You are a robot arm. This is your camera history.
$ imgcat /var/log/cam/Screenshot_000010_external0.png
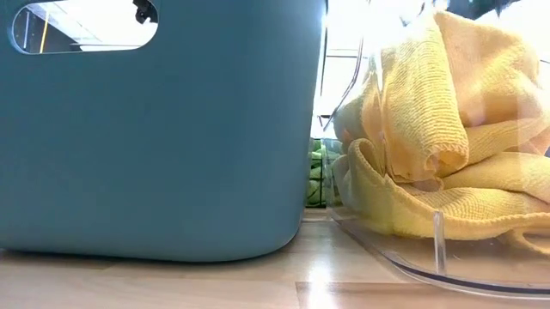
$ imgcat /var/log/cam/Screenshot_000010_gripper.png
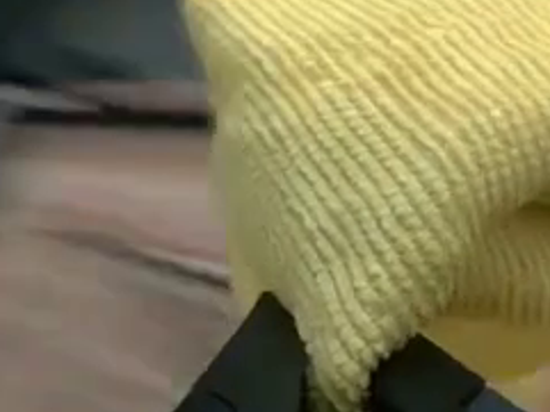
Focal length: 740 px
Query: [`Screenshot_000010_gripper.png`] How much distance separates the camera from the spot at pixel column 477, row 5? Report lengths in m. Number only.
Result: 0.106
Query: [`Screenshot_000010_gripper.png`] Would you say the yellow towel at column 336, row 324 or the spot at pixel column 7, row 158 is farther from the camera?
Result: spot at pixel column 7, row 158
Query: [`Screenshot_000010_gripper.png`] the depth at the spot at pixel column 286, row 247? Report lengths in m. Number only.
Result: 0.096
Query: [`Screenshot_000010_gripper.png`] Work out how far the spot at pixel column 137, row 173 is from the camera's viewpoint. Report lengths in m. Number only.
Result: 0.496
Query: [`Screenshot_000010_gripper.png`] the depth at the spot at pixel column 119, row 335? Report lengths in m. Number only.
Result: 0.436
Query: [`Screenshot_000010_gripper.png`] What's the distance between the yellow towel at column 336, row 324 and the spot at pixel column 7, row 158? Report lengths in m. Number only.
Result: 0.546
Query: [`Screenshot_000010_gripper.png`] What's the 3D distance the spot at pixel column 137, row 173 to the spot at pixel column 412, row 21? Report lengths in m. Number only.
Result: 0.407
